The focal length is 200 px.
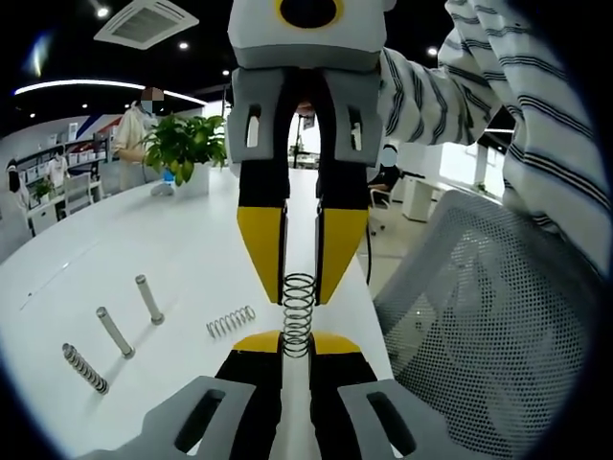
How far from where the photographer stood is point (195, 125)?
0.546 meters

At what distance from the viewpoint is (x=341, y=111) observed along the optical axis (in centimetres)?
8.7

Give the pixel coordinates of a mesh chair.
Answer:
(479,307)

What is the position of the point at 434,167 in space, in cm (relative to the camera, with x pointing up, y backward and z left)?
(152.2, -344.3, -284.0)

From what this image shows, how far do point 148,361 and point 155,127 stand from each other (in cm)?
77.4

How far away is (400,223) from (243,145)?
352.8 cm

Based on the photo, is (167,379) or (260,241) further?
(167,379)

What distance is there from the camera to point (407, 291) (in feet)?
0.680

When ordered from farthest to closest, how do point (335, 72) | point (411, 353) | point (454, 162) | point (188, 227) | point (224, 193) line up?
point (454, 162), point (224, 193), point (188, 227), point (411, 353), point (335, 72)

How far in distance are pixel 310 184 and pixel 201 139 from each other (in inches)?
23.19

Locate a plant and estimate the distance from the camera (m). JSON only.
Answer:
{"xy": [187, 144], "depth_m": 0.540}

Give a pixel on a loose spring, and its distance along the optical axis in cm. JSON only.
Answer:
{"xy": [231, 323], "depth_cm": 19.1}

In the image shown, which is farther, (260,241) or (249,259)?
(249,259)

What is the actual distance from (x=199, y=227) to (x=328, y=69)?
420 millimetres

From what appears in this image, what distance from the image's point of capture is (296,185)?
954mm

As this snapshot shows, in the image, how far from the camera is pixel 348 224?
8.9 centimetres

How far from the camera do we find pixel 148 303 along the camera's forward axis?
157 mm

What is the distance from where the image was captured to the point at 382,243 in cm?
239.6

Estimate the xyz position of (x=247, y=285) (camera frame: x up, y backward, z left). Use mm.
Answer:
(-60, -252, 69)

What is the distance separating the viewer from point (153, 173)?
112.5cm
